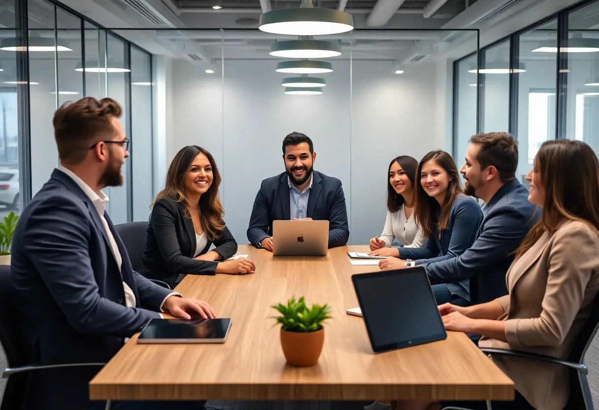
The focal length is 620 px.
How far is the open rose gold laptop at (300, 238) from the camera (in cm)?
372.3
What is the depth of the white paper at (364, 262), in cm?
358.8
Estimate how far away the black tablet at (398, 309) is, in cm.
192.5
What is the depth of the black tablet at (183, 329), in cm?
202.3
